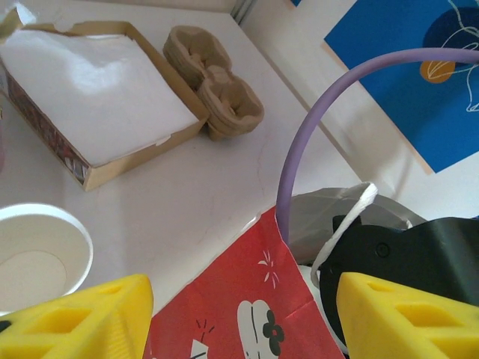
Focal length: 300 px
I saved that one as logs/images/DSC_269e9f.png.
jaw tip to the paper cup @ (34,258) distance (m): 0.30
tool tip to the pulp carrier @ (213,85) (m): 0.44
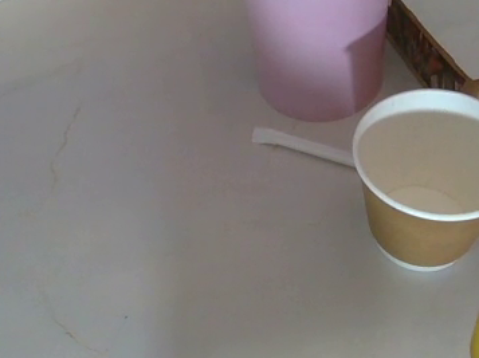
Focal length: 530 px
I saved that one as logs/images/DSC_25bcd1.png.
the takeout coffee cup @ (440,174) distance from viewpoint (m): 0.35
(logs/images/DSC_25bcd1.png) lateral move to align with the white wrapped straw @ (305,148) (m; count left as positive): -0.08
